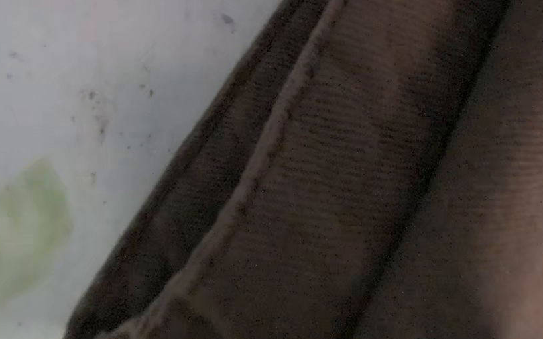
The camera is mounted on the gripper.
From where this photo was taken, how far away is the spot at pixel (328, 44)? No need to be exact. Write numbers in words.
Ten centimetres.
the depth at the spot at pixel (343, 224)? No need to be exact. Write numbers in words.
Ten centimetres.
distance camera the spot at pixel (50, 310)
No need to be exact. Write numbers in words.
Eleven centimetres.
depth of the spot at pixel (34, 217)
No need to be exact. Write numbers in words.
Ten centimetres.
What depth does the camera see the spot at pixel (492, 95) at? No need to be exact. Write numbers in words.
Nine centimetres.
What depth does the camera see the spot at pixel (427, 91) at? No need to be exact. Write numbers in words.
Ten centimetres.
